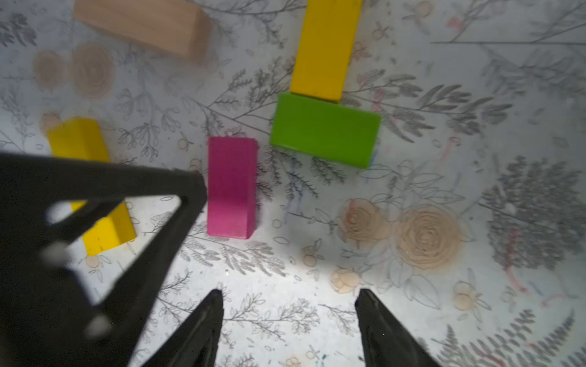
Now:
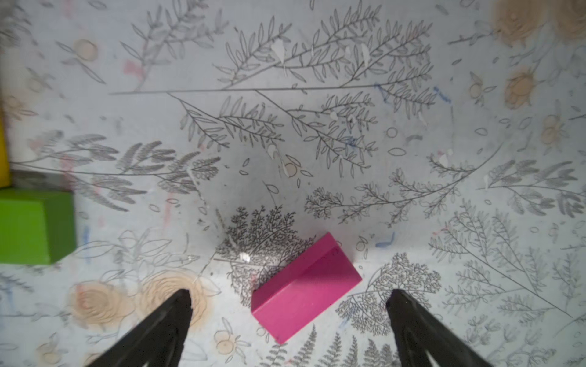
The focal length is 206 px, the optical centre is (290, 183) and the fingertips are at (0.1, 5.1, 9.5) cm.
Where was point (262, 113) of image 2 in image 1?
[568, 66]
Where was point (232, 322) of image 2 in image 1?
[478, 276]
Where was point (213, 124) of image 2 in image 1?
[514, 73]
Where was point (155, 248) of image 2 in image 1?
[426, 181]
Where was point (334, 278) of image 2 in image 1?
out of view
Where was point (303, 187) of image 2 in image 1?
out of view
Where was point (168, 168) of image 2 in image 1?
[460, 109]
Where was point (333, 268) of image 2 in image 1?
out of view
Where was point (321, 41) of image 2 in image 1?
out of view
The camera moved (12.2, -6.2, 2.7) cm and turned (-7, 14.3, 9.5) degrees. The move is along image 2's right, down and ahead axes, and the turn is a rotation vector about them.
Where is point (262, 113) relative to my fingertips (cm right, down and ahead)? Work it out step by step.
In image 1: (568, 66)
Lens distortion: small
Without the rotation = (568, 66) rotated by (7, -14.3, -9.5) degrees = (453, 29)
Disparity in x = 453 − 262 = 191 px
Pixels from centre = 453 − 290 = 163 px
Depth = (focal length × move right − pixels from centre × move ahead) / disparity = (206 × 12.2 − 163 × 2.7) / 191 = (2513.2 − 440.1) / 191 = 2073.1 / 191 = 10.9 cm
Right of the camera ≈ -1.4 cm
Down from the camera ≈ -3.4 cm
Offset = (right, down, depth) − fingertips = (-1.4, -3.4, 10.9) − (0.1, 5.1, 9.5) = (-1.5, -8.5, 1.4) cm
Between the fingers? no
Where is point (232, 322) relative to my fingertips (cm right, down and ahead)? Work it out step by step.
In image 1: (478, 276)
Lens distortion: small
Without the rotation = (478, 276) rotated by (7, -14.3, -9.5) degrees = (404, 213)
Disparity in x = 404 − 232 = 172 px
Pixels from centre = 404 − 290 = 114 px
Depth = (focal length × move right − pixels from centre × move ahead) / disparity = (206 × 12.2 − 114 × 2.7) / 172 = (2513.2 − 307.8) / 172 = 2205.4 / 172 = 12.8 cm
Right of the camera ≈ -3.6 cm
Down from the camera ≈ 8.1 cm
Offset = (right, down, depth) − fingertips = (-3.6, 8.1, 12.8) − (0.1, 5.1, 9.5) = (-3.7, 3.0, 3.3) cm
Between the fingers? no
